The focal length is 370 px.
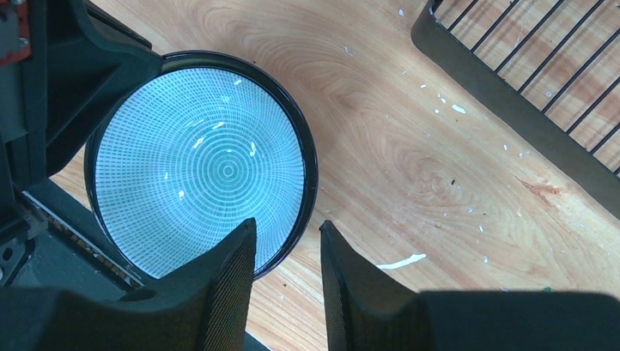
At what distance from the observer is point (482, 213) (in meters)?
0.24

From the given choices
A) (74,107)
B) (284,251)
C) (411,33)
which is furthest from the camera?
(411,33)

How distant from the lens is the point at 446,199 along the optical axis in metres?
0.24

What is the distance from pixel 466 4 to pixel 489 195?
0.12 metres

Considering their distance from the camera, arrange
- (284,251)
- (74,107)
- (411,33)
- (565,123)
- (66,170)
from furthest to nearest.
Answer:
(66,170), (565,123), (411,33), (284,251), (74,107)

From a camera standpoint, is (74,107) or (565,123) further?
(565,123)

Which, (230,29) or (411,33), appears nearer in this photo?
(411,33)

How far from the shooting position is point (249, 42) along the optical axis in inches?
9.53

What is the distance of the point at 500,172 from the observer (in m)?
0.24

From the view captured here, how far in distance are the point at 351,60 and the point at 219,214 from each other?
0.13m

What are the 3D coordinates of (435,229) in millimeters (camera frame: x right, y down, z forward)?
(83, 36, 245)

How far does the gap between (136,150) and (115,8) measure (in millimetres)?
122

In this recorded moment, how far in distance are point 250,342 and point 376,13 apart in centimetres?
24.6

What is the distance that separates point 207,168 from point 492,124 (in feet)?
0.58

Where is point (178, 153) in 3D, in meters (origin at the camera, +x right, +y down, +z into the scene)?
(-0.074, -0.013, 0.207)

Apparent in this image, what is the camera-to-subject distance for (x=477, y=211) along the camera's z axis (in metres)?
0.24

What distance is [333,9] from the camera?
0.771 feet

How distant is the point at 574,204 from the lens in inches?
9.29

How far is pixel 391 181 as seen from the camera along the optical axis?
24.4 centimetres

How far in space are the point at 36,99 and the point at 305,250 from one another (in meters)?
0.19

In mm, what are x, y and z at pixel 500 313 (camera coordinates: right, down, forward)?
(17, 13, 34)

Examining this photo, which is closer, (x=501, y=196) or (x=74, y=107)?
(x=74, y=107)

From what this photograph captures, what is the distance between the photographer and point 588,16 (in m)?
0.22
